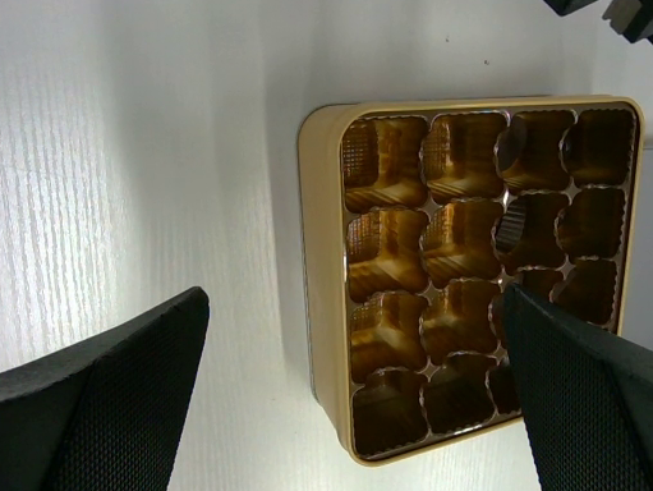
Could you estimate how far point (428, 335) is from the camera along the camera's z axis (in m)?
0.263

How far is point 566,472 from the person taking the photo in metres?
0.101

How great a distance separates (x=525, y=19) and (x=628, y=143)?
0.308 feet

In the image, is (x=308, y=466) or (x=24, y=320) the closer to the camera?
(x=24, y=320)

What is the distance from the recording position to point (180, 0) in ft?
0.742

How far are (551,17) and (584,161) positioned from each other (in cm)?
9.5

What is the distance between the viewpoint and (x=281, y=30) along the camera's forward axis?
0.798 ft

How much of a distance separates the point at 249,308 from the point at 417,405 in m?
0.103

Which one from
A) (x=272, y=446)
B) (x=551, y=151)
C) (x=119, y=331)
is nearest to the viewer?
(x=119, y=331)

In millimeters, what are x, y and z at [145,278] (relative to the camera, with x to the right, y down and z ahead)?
(-89, 16, 254)

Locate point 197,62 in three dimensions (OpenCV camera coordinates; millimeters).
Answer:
(-60, -86, 235)

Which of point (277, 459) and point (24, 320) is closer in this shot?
point (24, 320)

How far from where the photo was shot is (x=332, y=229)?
0.227 m

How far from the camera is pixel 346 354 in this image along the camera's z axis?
233 millimetres

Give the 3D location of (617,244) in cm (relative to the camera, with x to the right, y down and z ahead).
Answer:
(16.2, 0.0, 26.8)

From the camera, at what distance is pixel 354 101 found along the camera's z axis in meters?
0.265

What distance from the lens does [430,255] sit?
260 mm

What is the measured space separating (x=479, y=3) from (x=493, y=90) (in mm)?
49

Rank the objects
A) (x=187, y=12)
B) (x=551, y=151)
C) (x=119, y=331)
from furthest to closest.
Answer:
(x=551, y=151), (x=187, y=12), (x=119, y=331)

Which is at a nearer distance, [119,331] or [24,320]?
[119,331]

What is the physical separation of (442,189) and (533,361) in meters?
0.146

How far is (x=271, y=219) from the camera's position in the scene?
26.7 cm

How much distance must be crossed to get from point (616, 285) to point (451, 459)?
0.556 feet
